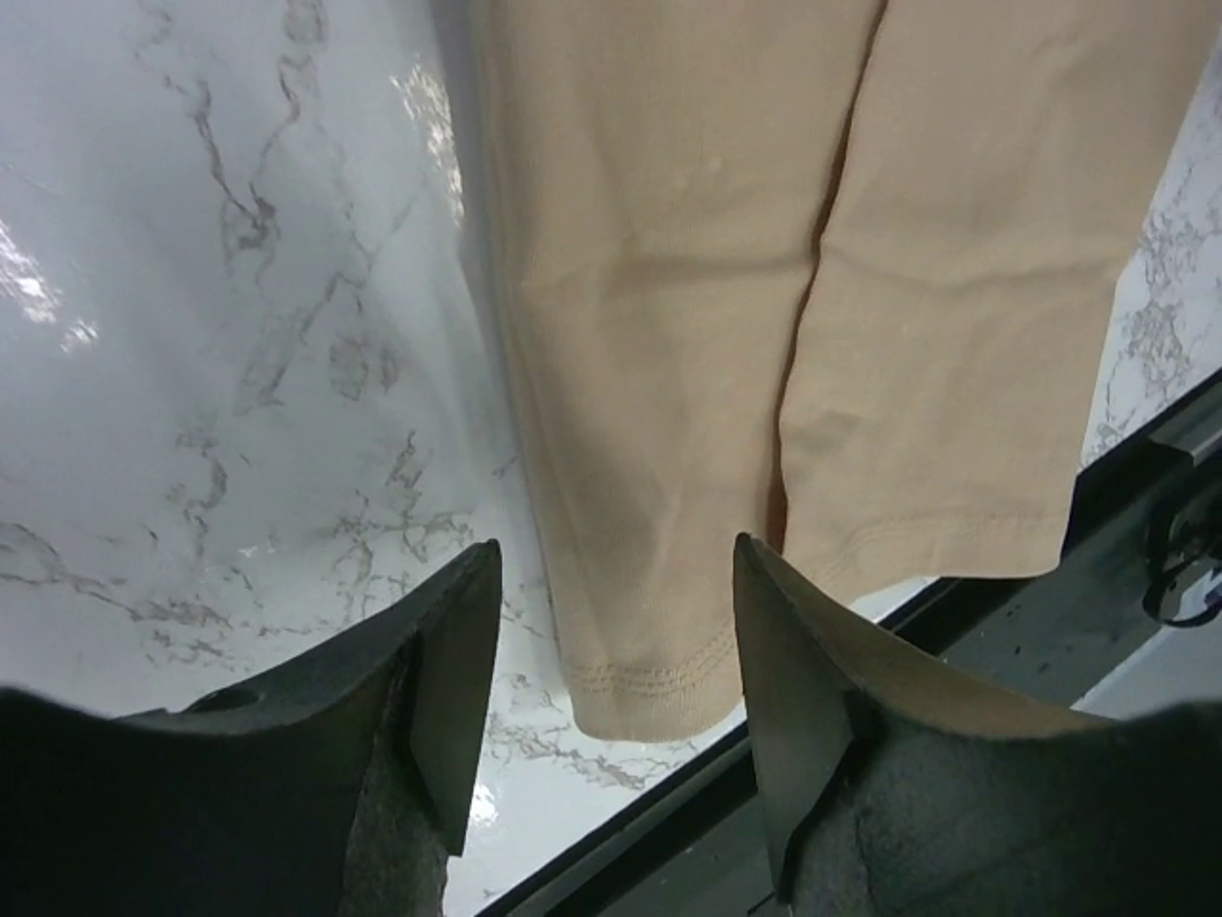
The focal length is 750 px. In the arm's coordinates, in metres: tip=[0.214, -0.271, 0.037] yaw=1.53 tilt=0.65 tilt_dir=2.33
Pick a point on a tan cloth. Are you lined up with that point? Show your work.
Tan cloth: at (663, 134)
Going straight down, the gripper lands at: (586, 527)
Gap right in the image: about 0.024 m
Gap up in the image: about 0.076 m
Image right, in the arm's axes = (cos(yaw), sin(yaw)) = (cos(1.53), sin(1.53)) = (0.041, 0.999)
Image up, in the arm's axes = (-sin(yaw), cos(yaw)) = (-0.999, 0.041)
Move = gap right * image right + gap up * image up = 0.024 * (0.041, 0.999) + 0.076 * (-0.999, 0.041) = (-0.075, 0.027) m
Target = tip + move = (0.214, -0.271) + (-0.075, 0.027) = (0.139, -0.244) m
Distance to move = sqrt((-0.075)^2 + 0.027^2) = 0.080 m
Lined up (within 0.02 m)? 0.080 >= 0.02, so no
